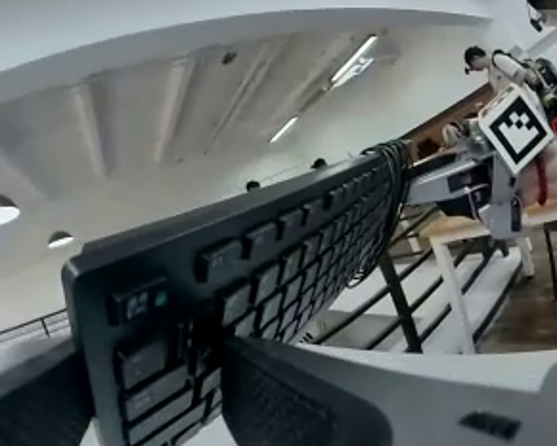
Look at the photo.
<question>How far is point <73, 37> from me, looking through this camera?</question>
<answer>about 105.9 cm</answer>
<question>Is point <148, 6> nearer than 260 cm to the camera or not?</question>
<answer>yes</answer>
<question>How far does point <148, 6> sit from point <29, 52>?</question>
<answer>about 72.3 cm</answer>
